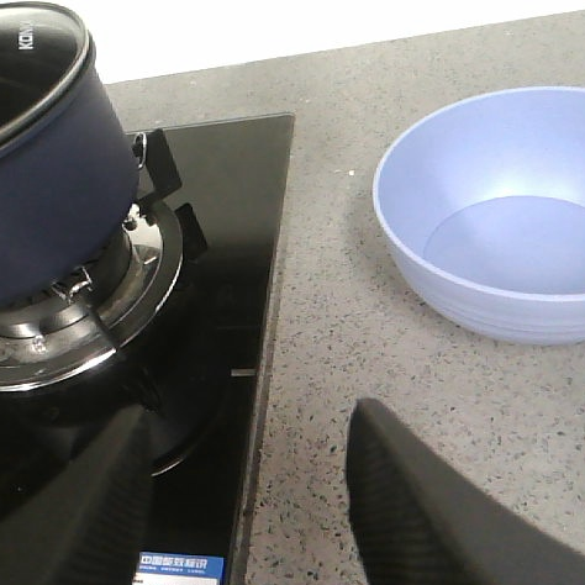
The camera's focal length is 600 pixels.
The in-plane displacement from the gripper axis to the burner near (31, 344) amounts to 130 mm left and 92 mm down.
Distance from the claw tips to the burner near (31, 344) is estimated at 281 mm.
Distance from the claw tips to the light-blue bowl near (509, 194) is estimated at 295 mm.
